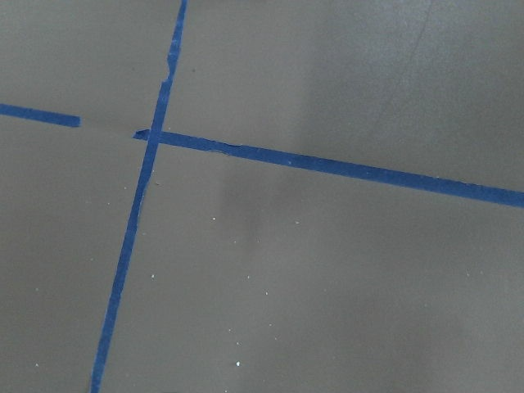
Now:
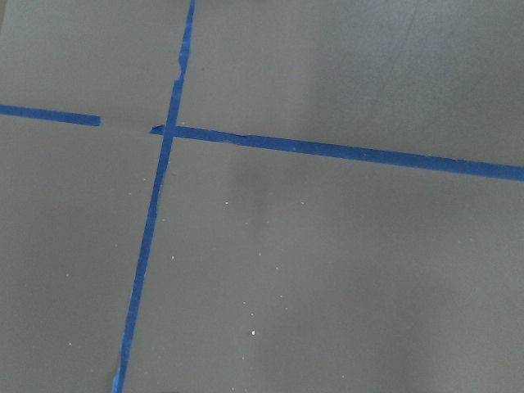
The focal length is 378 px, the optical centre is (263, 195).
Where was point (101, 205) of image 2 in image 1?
[76, 214]
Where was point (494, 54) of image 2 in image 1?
[511, 70]
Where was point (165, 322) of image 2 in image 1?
[142, 346]
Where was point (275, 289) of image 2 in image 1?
[264, 316]
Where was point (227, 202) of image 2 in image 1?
[214, 218]
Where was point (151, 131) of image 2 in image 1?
[135, 136]
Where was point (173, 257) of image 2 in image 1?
[153, 275]
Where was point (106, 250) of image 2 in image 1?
[79, 264]
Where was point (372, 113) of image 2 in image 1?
[376, 127]
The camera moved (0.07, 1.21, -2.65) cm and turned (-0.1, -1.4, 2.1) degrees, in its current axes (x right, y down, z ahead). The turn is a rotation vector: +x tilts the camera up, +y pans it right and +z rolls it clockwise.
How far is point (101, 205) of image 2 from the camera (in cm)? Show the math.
Same point in image 1: (76, 214)
Lens distortion: small
Without the rotation = (76, 214) rotated by (0.1, 1.4, -2.1) degrees = (88, 220)
Parallax in y = 220 − 205 = 15 px
Pixels from centre = 220 − 195 = 25 px
Depth = (focal length × move down − pixels from centre × move ahead) ÷ parallax = (378 × 1.21 − 25 × (-2.65)) ÷ 15 = (457.38 − (-66.25)) ÷ 15 = 523.63 ÷ 15 = 34.9 cm
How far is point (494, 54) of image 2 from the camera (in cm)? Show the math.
Same point in image 1: (511, 70)
Lens distortion: small
Without the rotation = (511, 70) rotated by (0.1, 1.4, -2.1) degrees = (520, 58)
Parallax in x = 520 − 494 = 26 px
Pixels from centre = 520 − 263 = 257 px
Depth = (focal length × move right − pixels from centre × move ahead) ÷ parallax = (378 × 0.07 − 257 × (-2.65)) ÷ 26 = (26.46 − (-681.05)) ÷ 26 = 707.51 ÷ 26 = 27.2 cm
